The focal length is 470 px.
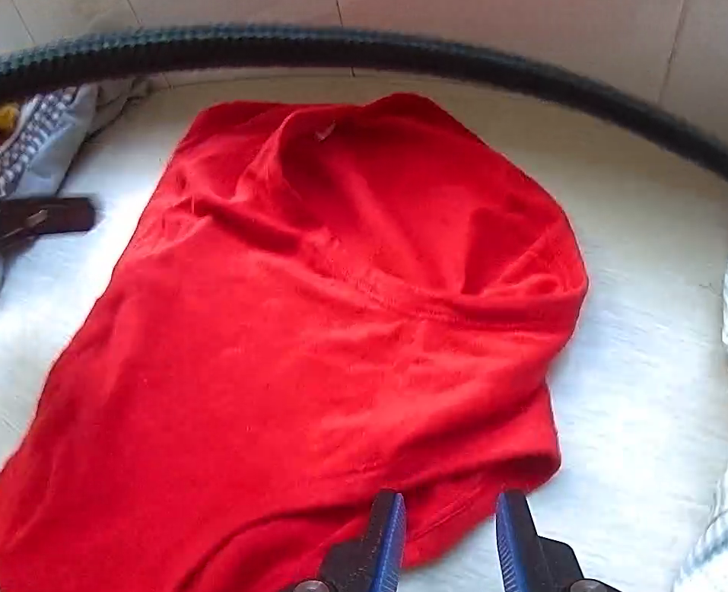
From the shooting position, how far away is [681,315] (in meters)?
0.152

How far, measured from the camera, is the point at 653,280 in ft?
0.533

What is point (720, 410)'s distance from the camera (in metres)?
0.129

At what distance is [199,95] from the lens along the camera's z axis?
313 millimetres

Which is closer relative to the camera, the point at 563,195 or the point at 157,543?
the point at 157,543

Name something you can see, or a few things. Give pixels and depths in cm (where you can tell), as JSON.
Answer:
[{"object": "black hose", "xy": [453, 55]}, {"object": "red pants", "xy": [301, 344], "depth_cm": 15.3}]

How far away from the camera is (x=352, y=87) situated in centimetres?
26.9

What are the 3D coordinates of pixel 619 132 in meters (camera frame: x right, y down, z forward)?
(0.126, -0.092, 0.209)

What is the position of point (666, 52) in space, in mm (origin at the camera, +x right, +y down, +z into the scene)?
(128, -122, 163)

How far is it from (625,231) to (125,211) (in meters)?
0.268

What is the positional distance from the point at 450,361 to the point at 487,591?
7.1cm

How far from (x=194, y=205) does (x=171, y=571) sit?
5.76 inches

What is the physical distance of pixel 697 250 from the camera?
0.165 m

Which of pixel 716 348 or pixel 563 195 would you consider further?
pixel 563 195

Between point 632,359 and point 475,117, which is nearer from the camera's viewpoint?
point 632,359

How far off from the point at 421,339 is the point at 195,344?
0.084 m

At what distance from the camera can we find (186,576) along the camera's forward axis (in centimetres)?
11.9

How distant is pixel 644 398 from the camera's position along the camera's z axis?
14.0cm
